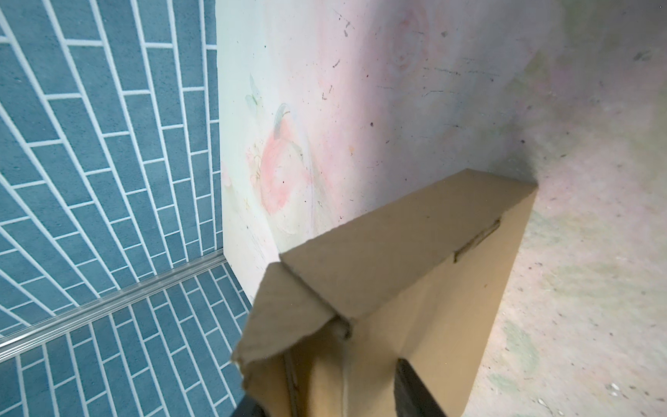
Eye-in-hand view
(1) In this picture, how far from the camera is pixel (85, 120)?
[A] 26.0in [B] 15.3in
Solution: [B] 15.3in
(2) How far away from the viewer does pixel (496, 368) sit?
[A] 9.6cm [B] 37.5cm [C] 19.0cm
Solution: [C] 19.0cm
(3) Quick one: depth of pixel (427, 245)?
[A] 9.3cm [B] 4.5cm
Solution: [A] 9.3cm
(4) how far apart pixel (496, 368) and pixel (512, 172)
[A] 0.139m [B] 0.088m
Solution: [A] 0.139m
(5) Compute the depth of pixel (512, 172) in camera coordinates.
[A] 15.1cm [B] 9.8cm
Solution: [A] 15.1cm
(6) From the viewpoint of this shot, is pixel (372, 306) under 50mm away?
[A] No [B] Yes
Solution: [A] No
